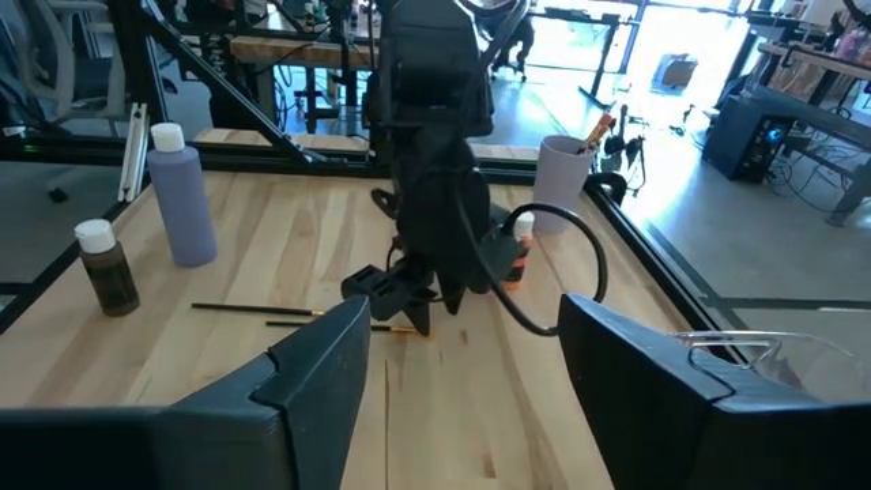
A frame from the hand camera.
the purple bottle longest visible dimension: 0.17 m.
